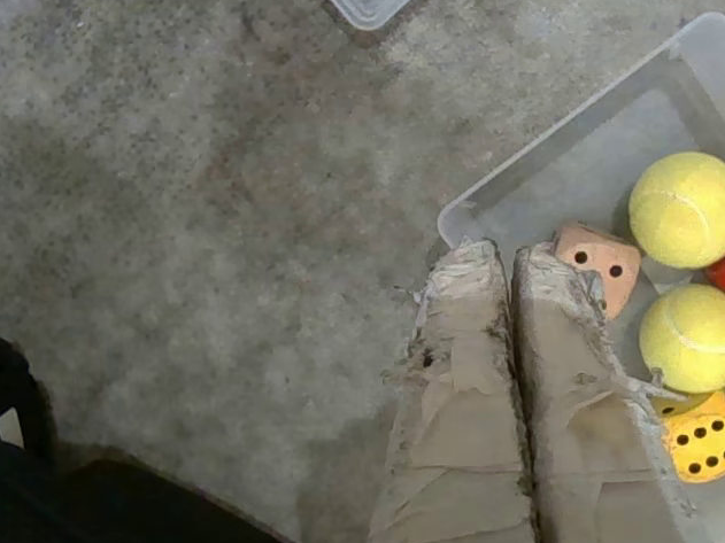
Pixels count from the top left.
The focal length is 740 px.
Input: I want to know how far pixel (94,336) is from pixel (271,427). [cm]
Output: 13.3
Input: If I'm looking through this camera, how far away is pixel (271,92)? [cm]
Output: 46.3
Input: What's the depth to pixel (18,410)? [cm]
Output: 50.5
Input: Distance of pixel (444,119) from the lens? [cm]
Output: 45.2
Input: how far away is pixel (191,2) from pixel (444,119)
[cm]
Output: 16.5
Input: What distance is pixel (200,384) from the camera at? [cm]
Output: 51.3
Input: Depth to pixel (94,336), please. [cm]
Output: 51.6
